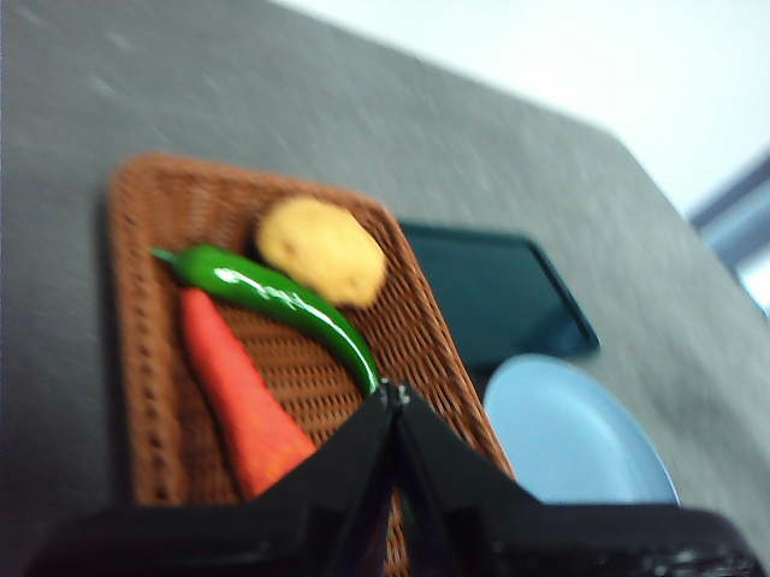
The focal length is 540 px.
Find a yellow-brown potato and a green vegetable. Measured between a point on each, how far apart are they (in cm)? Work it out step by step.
Yellow-brown potato: pixel (321, 249), depth ≈ 34.1 cm
Green vegetable: pixel (283, 302), depth ≈ 33.8 cm
Offset in the image plane ≈ 4.1 cm
Depth offset = 34.1 - 33.8 = 0.3 cm
Total distance = √(offset in the image plane² + depth offset²) = √(4.1² + 0.3²) = 4.1 cm
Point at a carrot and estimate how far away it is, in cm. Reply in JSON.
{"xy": [237, 398], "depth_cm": 28.0}
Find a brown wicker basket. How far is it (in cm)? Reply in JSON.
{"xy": [134, 362], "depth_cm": 23.9}
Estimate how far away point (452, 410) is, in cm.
33.4
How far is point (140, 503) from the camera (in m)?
0.21
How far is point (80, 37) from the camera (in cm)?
44.8
